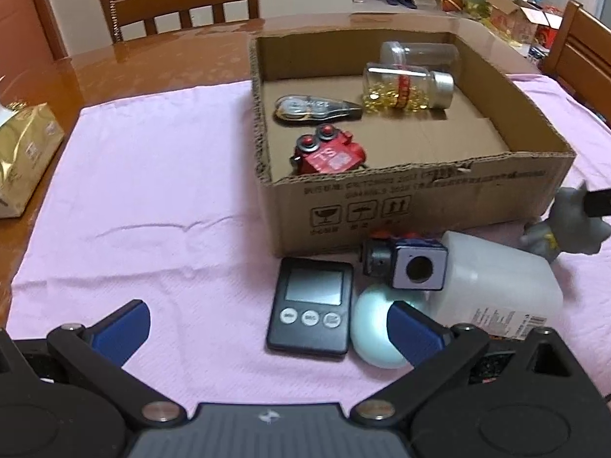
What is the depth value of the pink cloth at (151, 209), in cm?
Around 30.7 centimeters.
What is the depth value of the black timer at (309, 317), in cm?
Around 22.6 centimeters.
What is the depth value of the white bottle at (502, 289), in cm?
Around 17.9 centimeters.
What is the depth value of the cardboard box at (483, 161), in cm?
Around 20.6 centimeters.
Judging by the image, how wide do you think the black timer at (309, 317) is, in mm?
It's about 50 millimeters across.
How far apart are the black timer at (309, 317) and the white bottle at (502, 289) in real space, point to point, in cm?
12.2 centimeters
